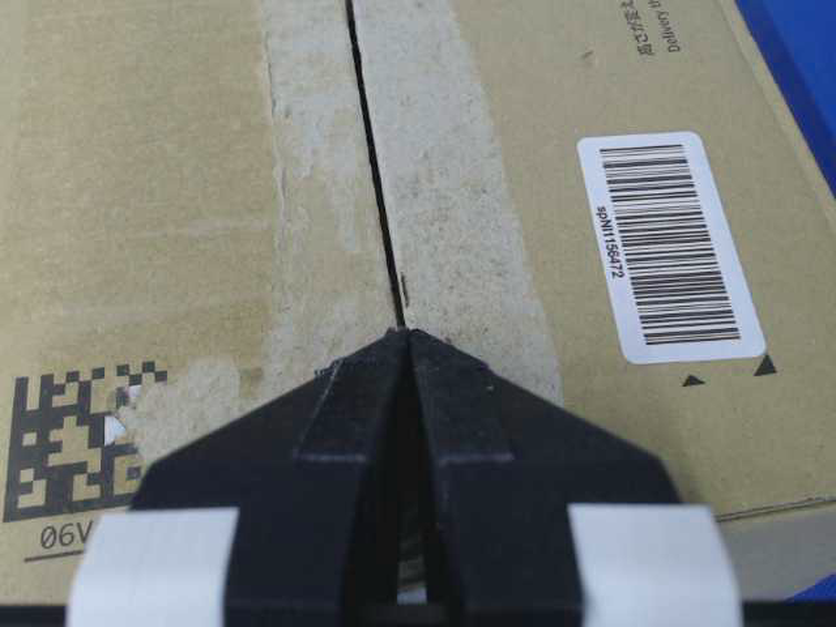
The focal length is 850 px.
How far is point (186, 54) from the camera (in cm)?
21.6
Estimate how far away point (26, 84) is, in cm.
21.2
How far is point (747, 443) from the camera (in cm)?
15.9
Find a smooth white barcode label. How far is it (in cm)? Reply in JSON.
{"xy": [670, 243], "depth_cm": 18.1}
